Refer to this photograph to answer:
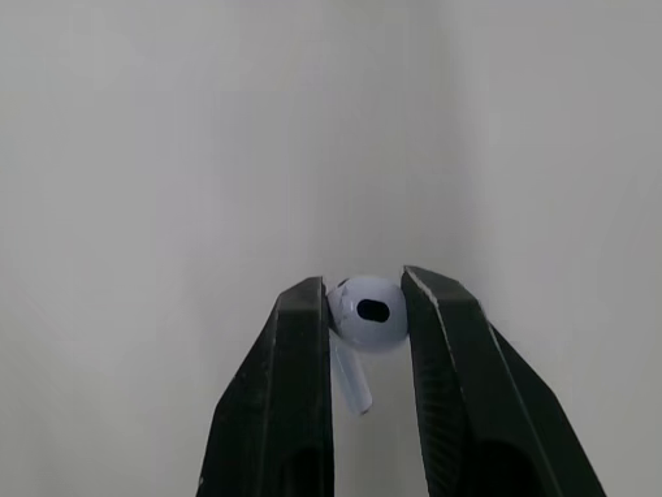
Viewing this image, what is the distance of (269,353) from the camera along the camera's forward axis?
2.89 inches

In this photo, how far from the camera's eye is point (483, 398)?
6.4 cm

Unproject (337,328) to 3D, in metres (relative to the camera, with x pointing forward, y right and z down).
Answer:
(0.095, 0.001, 0.015)

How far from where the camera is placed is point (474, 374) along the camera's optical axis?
0.07m

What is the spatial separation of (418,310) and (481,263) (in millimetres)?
84

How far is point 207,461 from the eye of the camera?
6.2 centimetres

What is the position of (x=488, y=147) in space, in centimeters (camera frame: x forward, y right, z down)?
(16.3, 5.0, -3.2)

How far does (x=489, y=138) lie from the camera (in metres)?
0.16

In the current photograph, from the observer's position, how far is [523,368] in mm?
69

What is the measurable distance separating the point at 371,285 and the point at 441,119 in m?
0.08

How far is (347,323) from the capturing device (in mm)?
94

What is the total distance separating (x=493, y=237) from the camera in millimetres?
165

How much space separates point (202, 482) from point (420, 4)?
0.15 m

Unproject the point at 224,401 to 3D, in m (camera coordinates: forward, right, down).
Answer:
(0.069, -0.014, 0.021)

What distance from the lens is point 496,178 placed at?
0.16 meters
